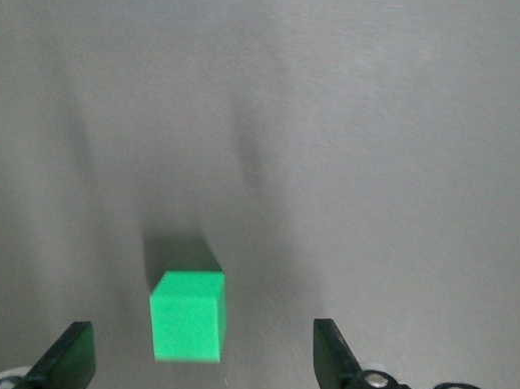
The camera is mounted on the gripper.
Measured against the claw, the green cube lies left.
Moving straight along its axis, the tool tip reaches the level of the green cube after 1.4 inches.
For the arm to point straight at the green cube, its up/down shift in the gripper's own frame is 0.3 inches up.
